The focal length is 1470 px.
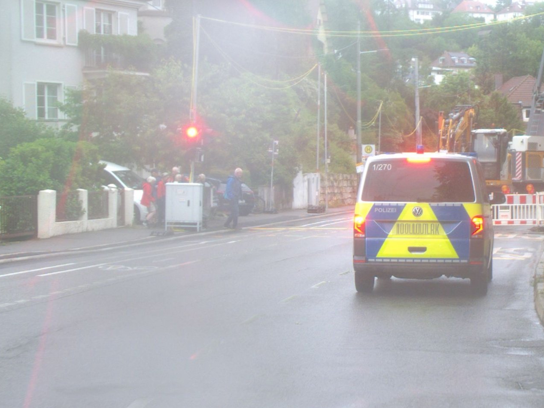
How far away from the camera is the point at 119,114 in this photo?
47475 millimetres

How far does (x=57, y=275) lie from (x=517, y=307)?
7.86 m

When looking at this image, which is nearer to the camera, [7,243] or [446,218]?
[446,218]

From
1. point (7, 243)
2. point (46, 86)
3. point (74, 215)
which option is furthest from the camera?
point (46, 86)

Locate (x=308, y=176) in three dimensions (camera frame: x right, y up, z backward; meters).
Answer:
(1.60, 1.21, -64.50)

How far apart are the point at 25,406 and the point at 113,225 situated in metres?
29.6

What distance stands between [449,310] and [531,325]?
1798mm

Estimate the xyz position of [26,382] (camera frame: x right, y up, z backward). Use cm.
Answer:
(-185, -134, -1115)

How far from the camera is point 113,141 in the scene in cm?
4853

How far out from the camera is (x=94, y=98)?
48515 mm

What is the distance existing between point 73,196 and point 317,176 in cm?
3017

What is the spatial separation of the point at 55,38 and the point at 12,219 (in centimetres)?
2334

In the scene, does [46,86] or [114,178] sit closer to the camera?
[114,178]

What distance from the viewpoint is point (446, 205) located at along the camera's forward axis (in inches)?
767

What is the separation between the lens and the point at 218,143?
41931 mm

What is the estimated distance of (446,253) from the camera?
19.5m

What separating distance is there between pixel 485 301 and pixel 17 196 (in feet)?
62.6

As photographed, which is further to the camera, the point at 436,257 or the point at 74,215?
the point at 74,215

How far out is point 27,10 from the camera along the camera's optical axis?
5344cm

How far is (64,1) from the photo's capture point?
182 ft

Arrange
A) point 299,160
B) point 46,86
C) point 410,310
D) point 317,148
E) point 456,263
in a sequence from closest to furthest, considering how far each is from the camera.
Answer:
point 410,310 < point 456,263 < point 46,86 < point 299,160 < point 317,148

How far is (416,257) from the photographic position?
1957cm

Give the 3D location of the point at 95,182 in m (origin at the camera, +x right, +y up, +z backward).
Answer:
(-4.70, 0.57, -39.33)
